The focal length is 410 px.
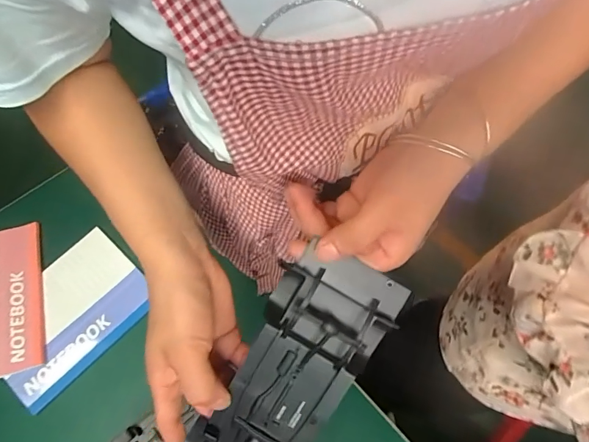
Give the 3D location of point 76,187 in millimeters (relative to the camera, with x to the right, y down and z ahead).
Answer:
(-315, -48, 570)

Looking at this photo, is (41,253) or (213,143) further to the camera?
(41,253)

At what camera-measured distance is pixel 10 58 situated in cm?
24.3

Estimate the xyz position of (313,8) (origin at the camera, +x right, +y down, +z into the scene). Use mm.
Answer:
(7, -86, 167)

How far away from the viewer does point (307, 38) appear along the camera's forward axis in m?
0.175

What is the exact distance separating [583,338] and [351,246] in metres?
0.189

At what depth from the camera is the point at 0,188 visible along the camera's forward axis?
1.436 m

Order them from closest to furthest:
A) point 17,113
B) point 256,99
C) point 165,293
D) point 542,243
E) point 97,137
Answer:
1. point 256,99
2. point 165,293
3. point 97,137
4. point 542,243
5. point 17,113

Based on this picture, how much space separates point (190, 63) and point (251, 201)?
218 mm

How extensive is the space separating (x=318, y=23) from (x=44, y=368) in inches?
19.78

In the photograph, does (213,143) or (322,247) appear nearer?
(322,247)

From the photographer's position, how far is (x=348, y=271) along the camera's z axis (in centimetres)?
27.4

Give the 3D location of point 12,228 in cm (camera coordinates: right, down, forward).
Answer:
(-38.7, 1.0, 53.5)

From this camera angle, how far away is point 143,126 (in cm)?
32.9

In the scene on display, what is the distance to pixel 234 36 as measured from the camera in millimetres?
173

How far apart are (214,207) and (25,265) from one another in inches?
11.54

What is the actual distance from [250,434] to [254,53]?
0.792 ft

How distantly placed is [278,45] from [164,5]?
1.94 inches

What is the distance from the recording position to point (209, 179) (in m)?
0.403

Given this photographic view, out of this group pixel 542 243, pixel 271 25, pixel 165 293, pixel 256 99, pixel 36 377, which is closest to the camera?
pixel 271 25

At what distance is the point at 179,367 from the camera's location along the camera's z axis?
253 mm

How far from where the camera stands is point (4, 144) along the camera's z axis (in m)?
1.395

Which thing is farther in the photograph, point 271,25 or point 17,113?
point 17,113
